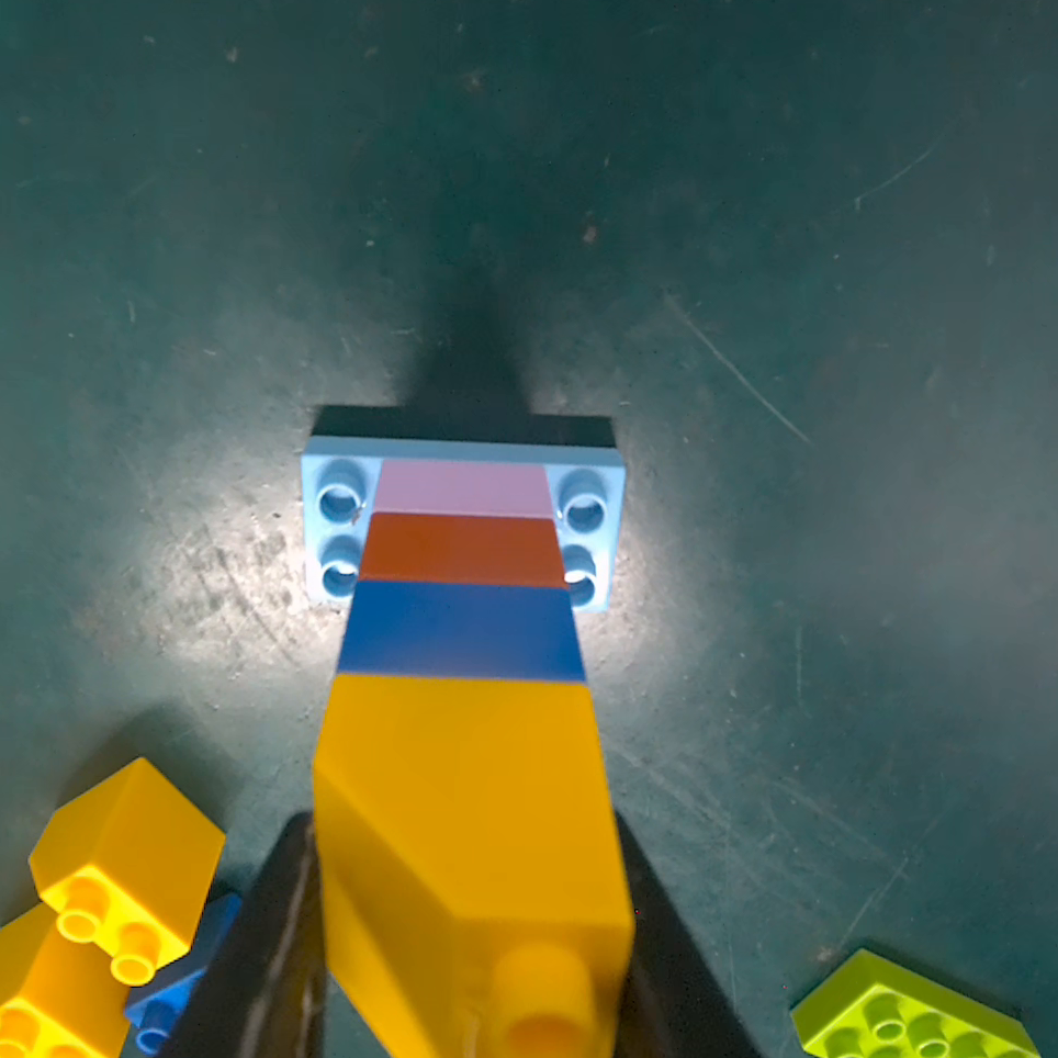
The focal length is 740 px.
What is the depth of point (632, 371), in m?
0.14
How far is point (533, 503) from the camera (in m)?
0.14
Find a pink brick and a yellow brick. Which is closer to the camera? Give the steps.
Pink brick: pixel (423, 485), depth ≈ 13.7 cm
Yellow brick: pixel (130, 851), depth ≈ 16.9 cm
Comparison: 13.7 < 16.9
Answer: pink brick
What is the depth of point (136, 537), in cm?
15.7
